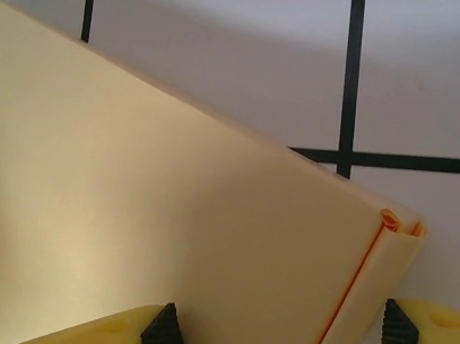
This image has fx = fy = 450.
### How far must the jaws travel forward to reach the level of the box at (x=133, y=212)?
Estimated 0.8 inches.

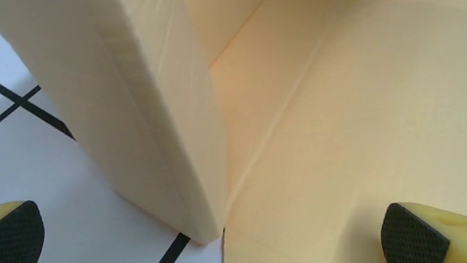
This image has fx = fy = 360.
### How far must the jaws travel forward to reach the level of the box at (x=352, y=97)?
Estimated 2.0 inches.

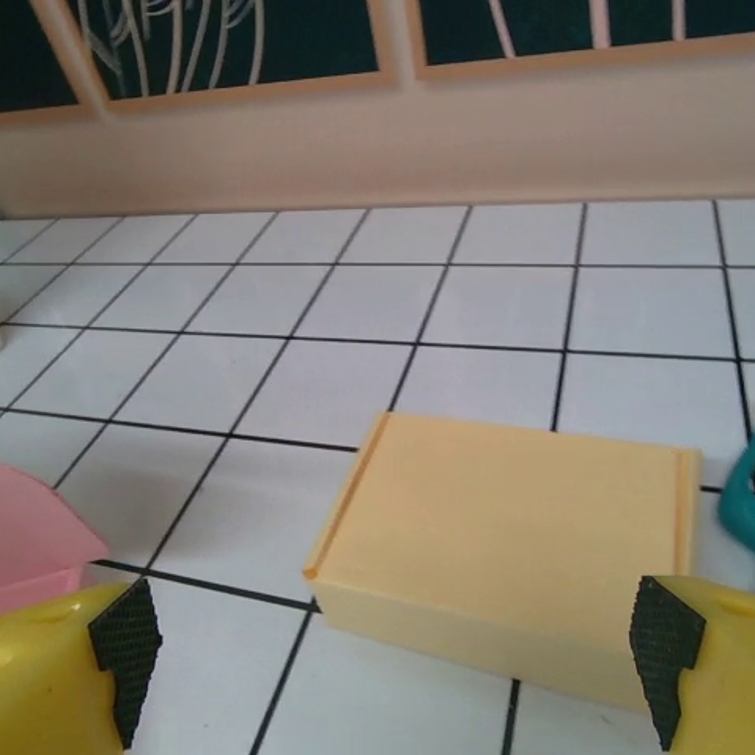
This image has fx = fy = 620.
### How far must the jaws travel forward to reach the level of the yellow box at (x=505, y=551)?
Estimated 5.1 inches.

